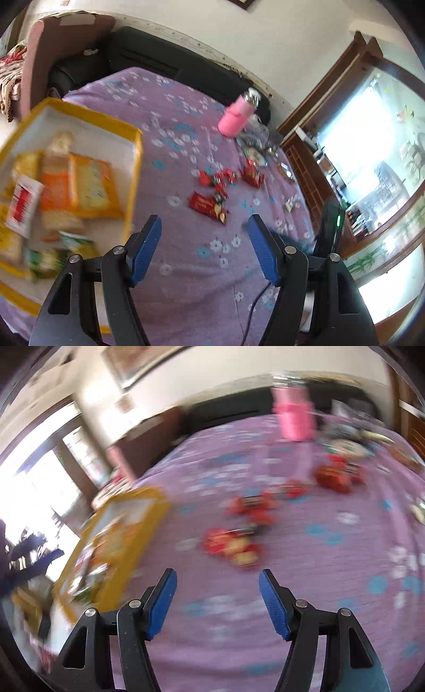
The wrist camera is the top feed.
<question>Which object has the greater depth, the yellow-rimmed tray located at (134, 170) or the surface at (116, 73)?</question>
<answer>the surface at (116, 73)</answer>
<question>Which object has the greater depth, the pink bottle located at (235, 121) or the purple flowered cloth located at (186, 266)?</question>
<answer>the pink bottle</answer>
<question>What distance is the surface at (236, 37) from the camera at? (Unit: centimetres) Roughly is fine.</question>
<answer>105 centimetres</answer>
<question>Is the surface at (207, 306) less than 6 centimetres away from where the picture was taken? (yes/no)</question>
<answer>no</answer>
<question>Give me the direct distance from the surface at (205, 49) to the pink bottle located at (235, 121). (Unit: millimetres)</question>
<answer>1163 millimetres</answer>
